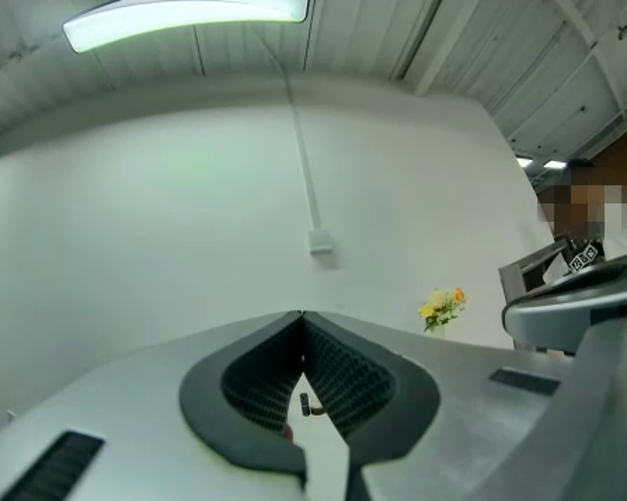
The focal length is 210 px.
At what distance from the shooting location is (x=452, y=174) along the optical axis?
1144 millimetres

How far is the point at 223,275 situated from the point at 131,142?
92.7 centimetres

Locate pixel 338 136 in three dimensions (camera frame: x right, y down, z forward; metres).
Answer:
(0.146, -0.621, 1.052)

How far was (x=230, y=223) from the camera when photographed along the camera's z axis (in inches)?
32.96

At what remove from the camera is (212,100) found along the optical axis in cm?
97.7

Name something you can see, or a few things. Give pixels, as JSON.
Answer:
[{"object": "small dark container", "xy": [305, 403]}]

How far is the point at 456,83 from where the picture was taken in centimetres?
140.9

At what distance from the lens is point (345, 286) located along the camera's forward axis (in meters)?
0.861

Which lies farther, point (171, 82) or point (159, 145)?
point (171, 82)

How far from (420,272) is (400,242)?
16.8 centimetres

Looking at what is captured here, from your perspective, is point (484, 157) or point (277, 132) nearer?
point (277, 132)

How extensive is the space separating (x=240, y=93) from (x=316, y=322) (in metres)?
1.422

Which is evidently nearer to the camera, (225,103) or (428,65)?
(225,103)

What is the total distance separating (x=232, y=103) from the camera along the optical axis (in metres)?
0.995

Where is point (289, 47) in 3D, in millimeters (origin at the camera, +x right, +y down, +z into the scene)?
(-147, -1327, 994)

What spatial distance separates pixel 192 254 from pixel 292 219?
435mm

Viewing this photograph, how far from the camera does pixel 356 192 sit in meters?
0.979

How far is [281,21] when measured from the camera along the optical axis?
610 millimetres
